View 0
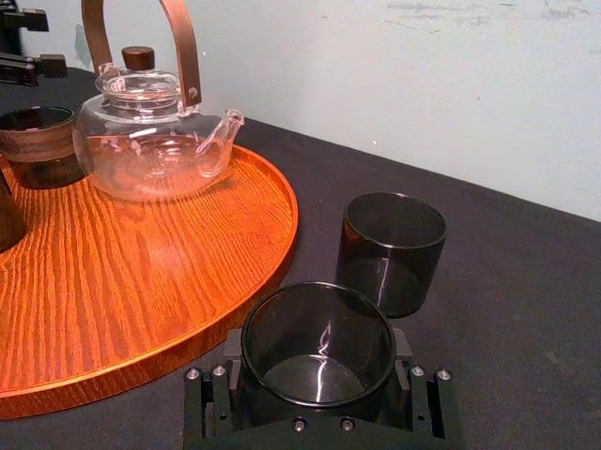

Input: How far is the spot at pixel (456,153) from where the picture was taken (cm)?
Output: 41.3 centimetres.
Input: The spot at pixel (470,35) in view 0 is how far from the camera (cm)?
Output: 35.6 centimetres.
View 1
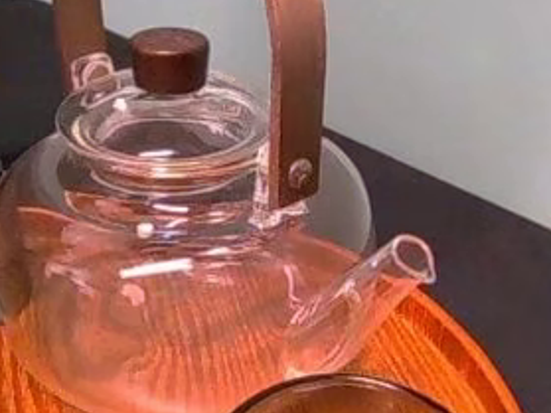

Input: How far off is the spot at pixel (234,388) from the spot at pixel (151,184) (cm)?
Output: 7.2 centimetres.
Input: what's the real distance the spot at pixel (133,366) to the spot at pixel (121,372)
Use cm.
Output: 0.5 centimetres.
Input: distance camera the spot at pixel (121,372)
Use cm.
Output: 25.6 centimetres.
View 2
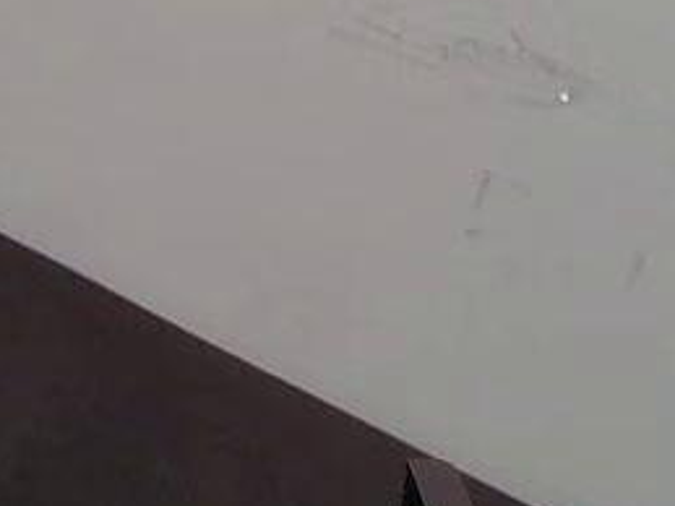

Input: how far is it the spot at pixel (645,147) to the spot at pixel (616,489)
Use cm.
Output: 14.5 centimetres.
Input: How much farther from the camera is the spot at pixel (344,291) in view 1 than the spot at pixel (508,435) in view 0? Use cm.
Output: 5.7 centimetres.
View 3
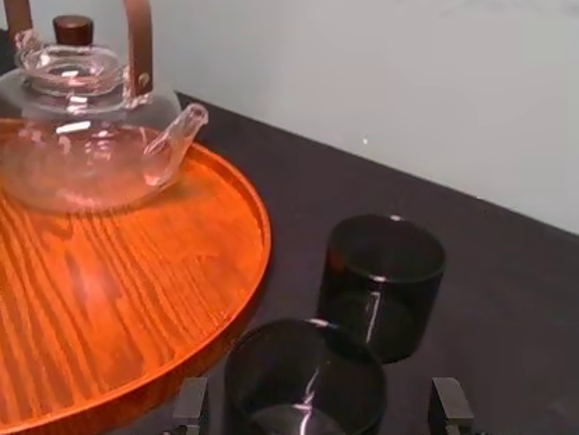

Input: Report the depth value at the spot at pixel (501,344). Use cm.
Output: 32.8 centimetres.
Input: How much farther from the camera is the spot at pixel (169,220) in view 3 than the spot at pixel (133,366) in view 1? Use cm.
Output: 14.7 centimetres.
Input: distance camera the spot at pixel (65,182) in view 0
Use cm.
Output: 35.6 centimetres.
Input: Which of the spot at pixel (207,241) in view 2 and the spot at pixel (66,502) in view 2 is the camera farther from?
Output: The spot at pixel (207,241) in view 2.
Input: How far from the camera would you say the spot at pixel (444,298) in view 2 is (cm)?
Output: 42.7 centimetres.
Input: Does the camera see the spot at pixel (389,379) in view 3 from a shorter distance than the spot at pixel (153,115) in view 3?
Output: Yes.
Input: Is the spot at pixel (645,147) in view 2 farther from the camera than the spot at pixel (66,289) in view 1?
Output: Yes.
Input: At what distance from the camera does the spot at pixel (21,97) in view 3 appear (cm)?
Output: 37.2 centimetres.
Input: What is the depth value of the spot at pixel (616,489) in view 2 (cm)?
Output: 44.6 centimetres.
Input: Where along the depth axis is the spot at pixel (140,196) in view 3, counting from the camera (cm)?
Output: 39.7 centimetres.
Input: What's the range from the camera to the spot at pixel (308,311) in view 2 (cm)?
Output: 44.0 centimetres.
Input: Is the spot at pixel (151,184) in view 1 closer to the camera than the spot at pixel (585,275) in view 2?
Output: Yes.
